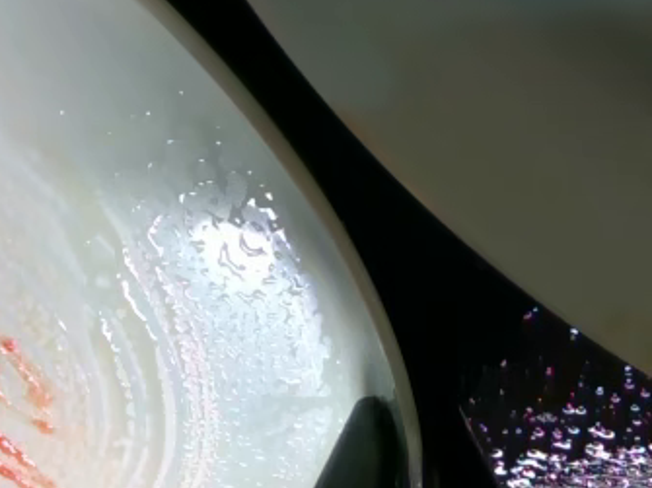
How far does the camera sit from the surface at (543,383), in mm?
93 millimetres

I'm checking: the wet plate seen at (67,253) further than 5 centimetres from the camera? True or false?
True

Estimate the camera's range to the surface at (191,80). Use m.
0.080 metres

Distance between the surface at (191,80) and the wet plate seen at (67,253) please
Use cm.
3.6 centimetres

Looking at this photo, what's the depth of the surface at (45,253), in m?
0.100 metres

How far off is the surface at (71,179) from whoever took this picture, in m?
0.094 metres

